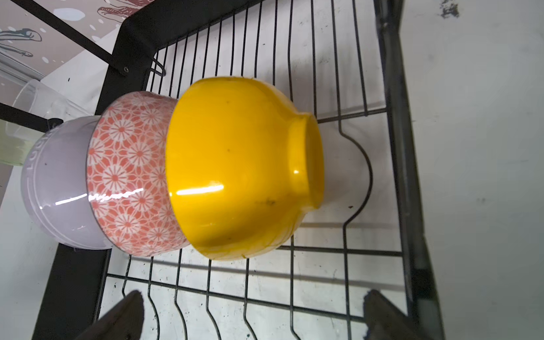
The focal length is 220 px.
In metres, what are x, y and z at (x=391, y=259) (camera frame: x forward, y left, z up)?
(0.156, -0.080, -0.057)

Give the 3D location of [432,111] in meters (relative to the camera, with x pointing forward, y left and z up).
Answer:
(0.171, -0.115, 0.040)

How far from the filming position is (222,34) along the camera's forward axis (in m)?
0.278

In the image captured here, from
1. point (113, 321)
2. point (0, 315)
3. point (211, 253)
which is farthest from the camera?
point (0, 315)

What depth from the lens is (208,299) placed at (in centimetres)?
19.2

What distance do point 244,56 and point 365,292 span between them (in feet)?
0.792

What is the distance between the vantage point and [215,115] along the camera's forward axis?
10.2cm

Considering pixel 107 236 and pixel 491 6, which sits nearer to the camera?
pixel 107 236

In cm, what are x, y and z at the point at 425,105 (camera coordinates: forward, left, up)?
(17.4, -11.2, 4.4)

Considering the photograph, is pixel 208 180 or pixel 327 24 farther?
pixel 327 24

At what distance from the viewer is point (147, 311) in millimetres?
216

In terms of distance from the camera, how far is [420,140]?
0.169 m

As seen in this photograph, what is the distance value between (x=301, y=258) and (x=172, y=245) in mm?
97

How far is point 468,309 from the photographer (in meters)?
0.136

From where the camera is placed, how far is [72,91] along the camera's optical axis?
44.5 cm

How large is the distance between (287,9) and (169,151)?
0.222 m

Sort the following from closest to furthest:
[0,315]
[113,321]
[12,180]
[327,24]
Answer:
[113,321] < [327,24] < [0,315] < [12,180]

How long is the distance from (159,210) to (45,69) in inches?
30.16

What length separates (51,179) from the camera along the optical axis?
0.463 feet

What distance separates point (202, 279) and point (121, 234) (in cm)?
10.0

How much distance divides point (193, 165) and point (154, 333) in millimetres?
204

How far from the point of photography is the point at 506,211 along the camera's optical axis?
14.2 cm
